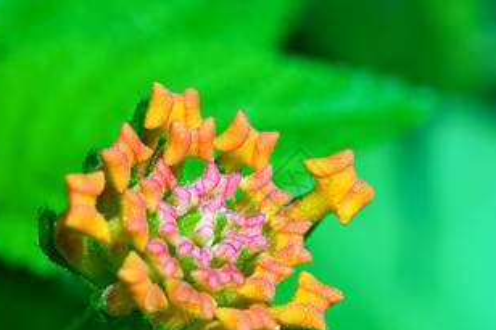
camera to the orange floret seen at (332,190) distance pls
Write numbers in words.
eleven centimetres
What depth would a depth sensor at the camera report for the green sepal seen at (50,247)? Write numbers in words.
ten centimetres
